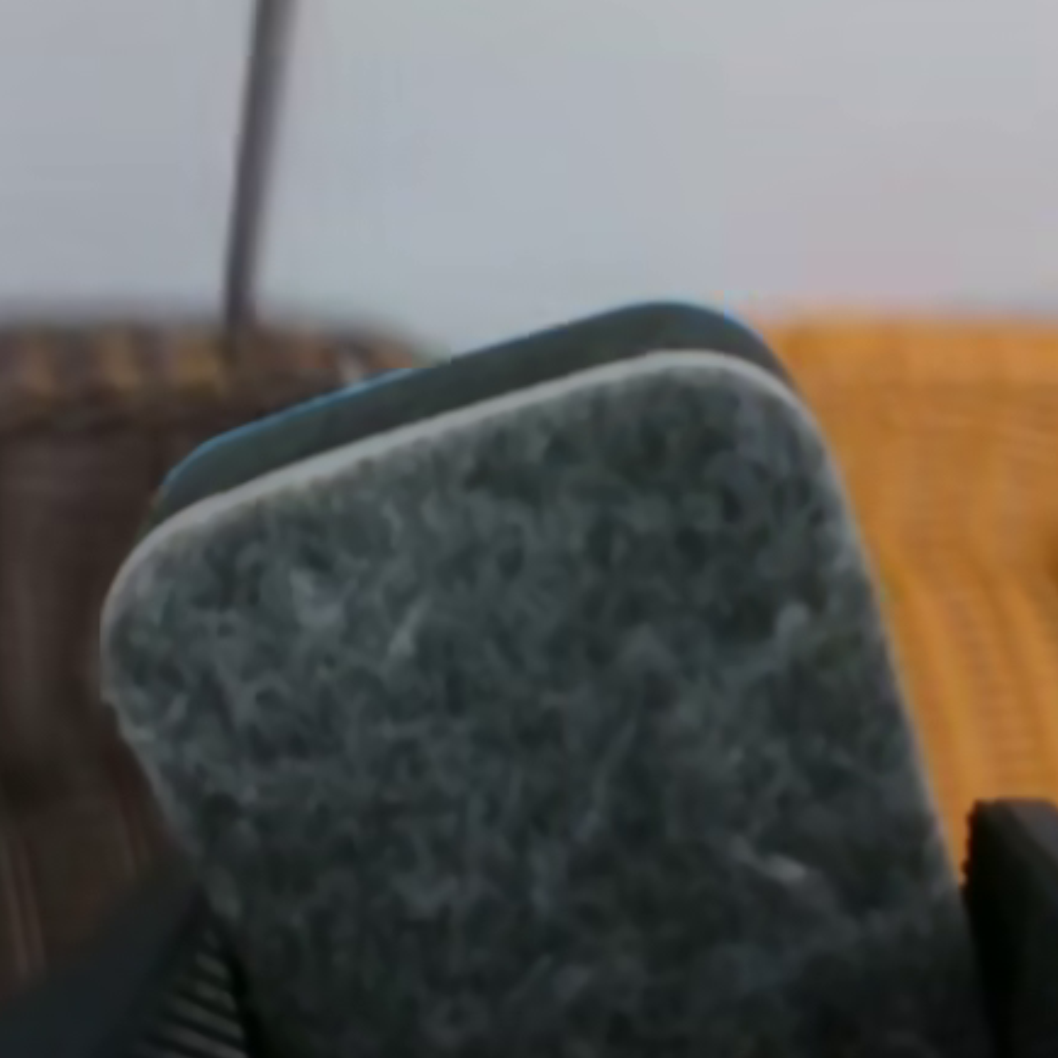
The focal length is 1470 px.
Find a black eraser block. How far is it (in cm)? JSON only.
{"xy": [547, 732], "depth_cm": 10.0}
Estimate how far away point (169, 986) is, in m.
0.094
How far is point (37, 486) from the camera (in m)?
0.306
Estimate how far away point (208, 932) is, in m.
0.101
